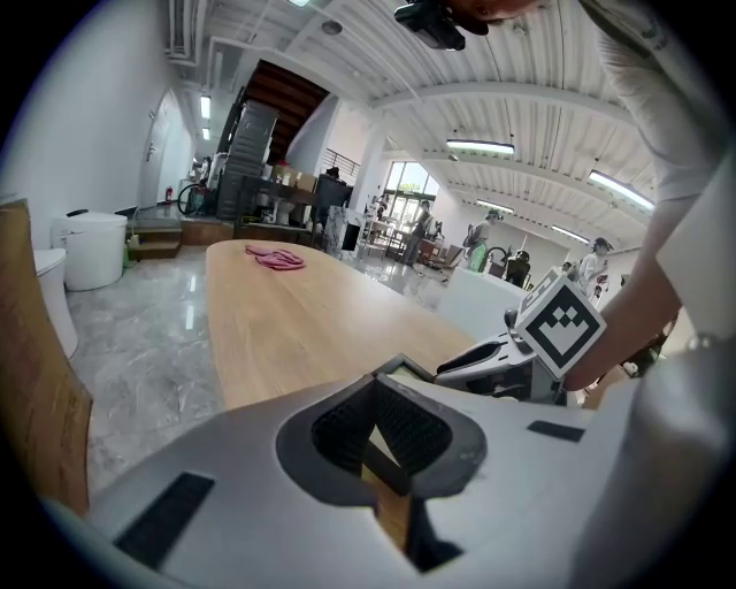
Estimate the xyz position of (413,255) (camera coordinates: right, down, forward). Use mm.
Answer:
(1041, -871, 4092)

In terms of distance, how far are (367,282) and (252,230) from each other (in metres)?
2.157

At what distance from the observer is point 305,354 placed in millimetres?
219

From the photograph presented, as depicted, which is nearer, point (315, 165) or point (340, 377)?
point (340, 377)

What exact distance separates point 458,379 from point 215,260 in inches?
23.67

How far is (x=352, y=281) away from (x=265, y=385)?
1.374ft

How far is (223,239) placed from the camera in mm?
1720

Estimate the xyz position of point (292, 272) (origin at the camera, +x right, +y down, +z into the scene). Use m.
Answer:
(-0.225, -0.057, 0.476)

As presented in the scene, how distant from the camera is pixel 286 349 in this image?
21.6 centimetres

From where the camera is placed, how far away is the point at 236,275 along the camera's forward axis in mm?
350

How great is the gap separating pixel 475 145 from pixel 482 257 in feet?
8.112

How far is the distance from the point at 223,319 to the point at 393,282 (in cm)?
222.9

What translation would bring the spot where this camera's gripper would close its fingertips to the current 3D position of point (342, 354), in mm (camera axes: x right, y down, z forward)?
(-49, 38, 131)

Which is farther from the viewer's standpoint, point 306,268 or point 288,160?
point 288,160

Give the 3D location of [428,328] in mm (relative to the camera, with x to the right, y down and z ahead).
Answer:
(138, 87, 398)

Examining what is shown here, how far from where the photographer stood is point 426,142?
2978 mm

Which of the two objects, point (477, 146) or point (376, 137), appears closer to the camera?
point (477, 146)

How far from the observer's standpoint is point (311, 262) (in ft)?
1.972

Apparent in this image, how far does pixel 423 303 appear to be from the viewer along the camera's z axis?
6.476 feet

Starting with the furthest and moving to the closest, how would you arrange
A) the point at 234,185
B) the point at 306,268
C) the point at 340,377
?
the point at 234,185
the point at 306,268
the point at 340,377

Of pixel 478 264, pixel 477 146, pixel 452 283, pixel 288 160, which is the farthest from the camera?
pixel 288 160

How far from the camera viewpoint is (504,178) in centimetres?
305.0

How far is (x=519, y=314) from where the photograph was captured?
142 mm

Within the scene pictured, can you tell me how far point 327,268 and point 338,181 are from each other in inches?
111.65

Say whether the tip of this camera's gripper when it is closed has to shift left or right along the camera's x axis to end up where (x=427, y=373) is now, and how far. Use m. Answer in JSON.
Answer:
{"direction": "right", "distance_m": 0.070}

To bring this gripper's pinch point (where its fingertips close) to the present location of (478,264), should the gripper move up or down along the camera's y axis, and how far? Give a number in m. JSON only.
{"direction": "up", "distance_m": 0.261}

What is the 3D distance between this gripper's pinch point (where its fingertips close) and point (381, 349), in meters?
0.175
